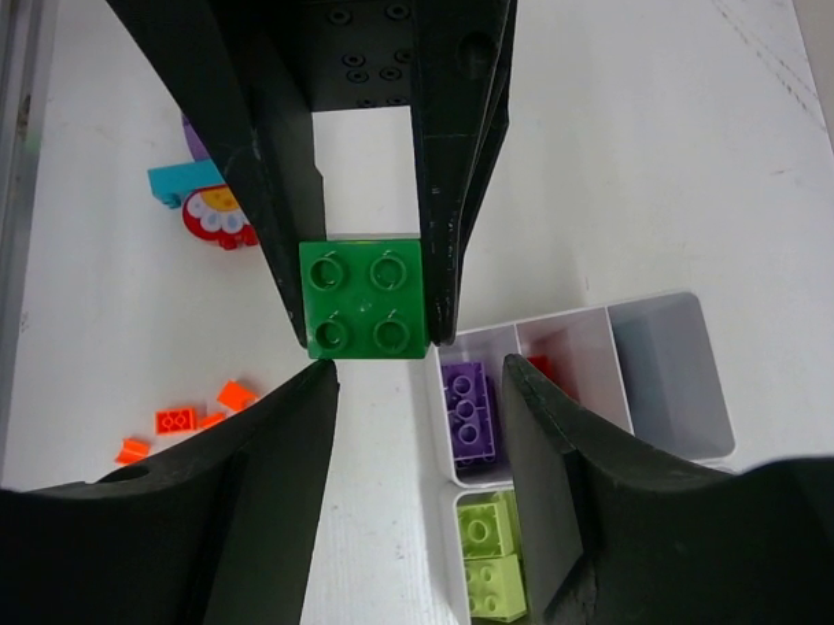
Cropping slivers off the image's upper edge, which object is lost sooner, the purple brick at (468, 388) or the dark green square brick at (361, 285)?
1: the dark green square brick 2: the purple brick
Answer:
1: the dark green square brick
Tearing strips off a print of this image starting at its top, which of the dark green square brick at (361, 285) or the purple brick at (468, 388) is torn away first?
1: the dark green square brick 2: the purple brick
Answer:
1: the dark green square brick
